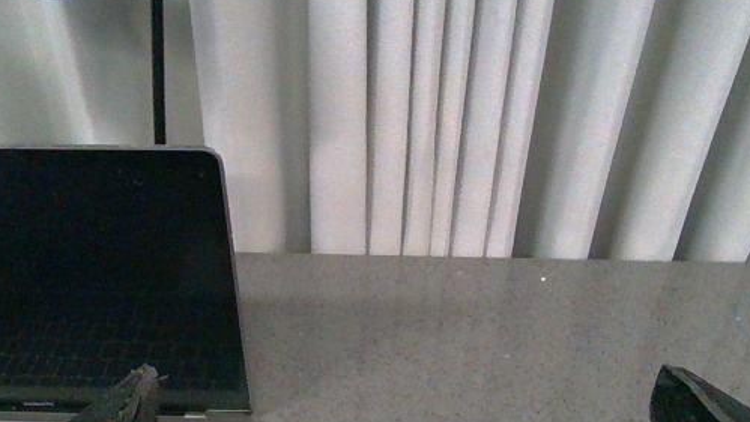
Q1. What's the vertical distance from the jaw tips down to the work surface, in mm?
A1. 258 mm

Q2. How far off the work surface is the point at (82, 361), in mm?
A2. 58 mm

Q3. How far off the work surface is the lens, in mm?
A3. 329 mm

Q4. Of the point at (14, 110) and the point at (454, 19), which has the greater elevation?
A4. the point at (454, 19)

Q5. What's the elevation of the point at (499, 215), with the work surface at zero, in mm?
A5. 50 mm

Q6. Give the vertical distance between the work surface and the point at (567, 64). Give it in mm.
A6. 197 mm

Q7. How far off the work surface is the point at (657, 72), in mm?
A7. 191 mm

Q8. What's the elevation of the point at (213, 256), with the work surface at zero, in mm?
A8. 147 mm

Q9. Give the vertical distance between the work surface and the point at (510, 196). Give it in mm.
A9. 74 mm

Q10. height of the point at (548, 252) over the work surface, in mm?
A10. 0 mm

